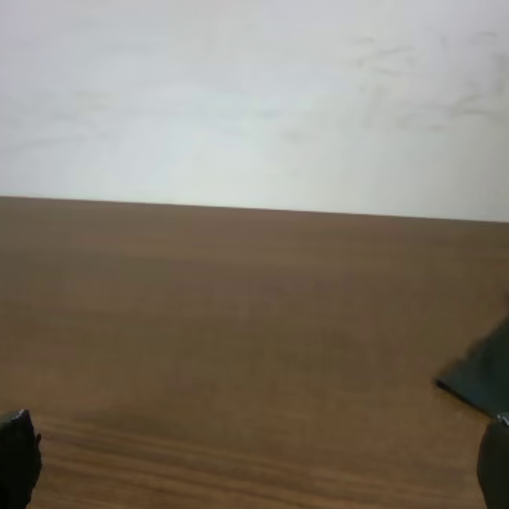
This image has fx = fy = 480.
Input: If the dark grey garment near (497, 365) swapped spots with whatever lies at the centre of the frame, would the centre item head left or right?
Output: right
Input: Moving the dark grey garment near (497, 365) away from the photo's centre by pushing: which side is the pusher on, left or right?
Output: left
